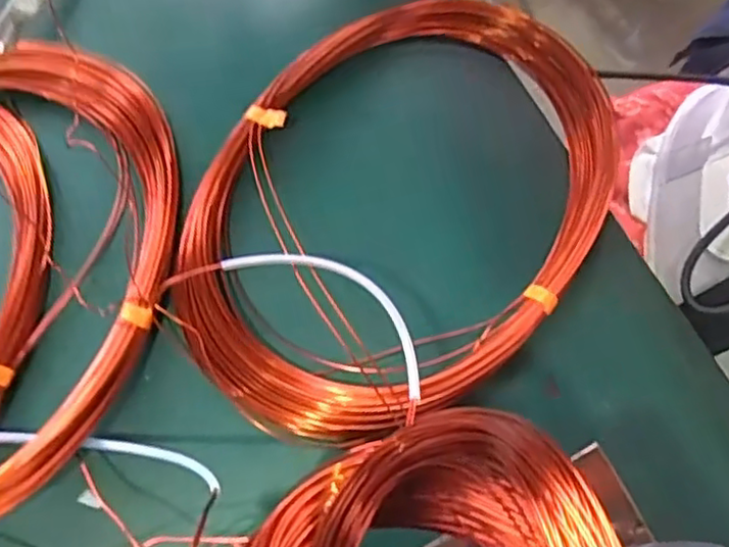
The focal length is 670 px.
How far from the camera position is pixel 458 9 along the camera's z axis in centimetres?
30.6

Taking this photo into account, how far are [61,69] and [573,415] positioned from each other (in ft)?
0.884

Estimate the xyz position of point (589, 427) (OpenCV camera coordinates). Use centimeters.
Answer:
(9.1, 6.1, 27.1)

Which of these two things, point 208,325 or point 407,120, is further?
point 407,120

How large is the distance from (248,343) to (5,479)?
95 mm

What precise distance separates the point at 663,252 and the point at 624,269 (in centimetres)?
10.3

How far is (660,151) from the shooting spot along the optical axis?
418 mm

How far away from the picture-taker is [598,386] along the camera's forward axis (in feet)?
0.900

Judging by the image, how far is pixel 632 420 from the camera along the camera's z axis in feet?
0.890

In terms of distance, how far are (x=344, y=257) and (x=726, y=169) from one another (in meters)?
0.216

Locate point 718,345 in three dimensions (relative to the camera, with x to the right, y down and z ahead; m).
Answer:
(0.175, 0.035, 0.328)

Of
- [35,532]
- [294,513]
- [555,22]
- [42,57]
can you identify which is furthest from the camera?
[555,22]

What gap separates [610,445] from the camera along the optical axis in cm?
27.0

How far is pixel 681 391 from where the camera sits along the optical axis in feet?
0.891

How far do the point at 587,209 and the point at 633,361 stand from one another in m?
0.066

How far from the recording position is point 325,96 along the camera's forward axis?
30.5 centimetres

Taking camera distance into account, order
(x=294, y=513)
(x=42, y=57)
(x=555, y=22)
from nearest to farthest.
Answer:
(x=294, y=513) < (x=42, y=57) < (x=555, y=22)

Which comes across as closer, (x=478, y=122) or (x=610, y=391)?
(x=610, y=391)

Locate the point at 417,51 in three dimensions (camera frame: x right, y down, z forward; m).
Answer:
(0.025, -0.106, 0.310)

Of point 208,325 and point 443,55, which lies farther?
point 443,55

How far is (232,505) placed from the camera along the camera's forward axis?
26.7cm

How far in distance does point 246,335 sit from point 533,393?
11.8 cm

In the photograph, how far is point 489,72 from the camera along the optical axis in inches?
11.99
